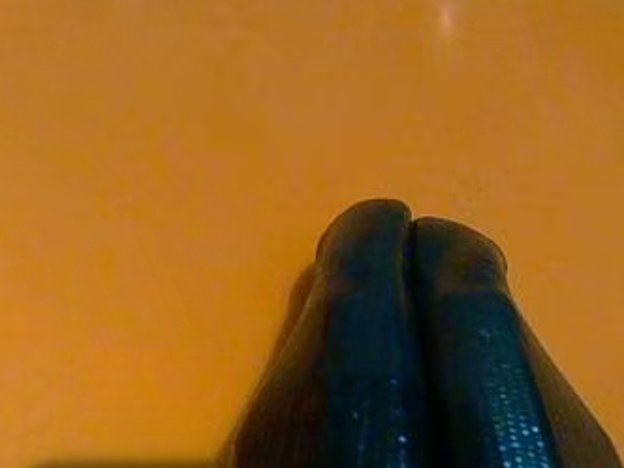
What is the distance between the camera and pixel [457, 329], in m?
0.068
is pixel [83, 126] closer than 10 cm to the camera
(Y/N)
N
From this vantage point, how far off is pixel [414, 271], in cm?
8.1
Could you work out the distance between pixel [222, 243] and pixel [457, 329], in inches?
2.1
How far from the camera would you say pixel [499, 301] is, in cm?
7.1
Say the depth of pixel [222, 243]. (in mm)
114
